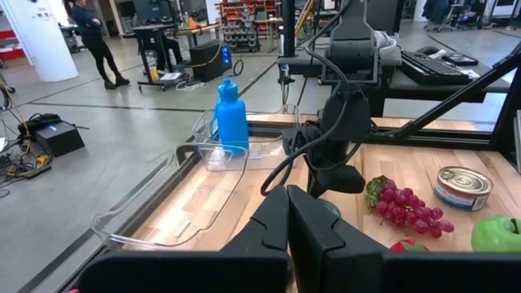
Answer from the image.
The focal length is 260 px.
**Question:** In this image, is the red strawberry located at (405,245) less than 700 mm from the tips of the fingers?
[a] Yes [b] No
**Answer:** [a] Yes

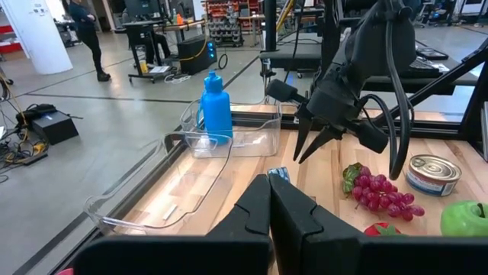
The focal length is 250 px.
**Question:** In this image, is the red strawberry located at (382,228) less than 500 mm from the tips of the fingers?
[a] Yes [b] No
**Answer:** [a] Yes

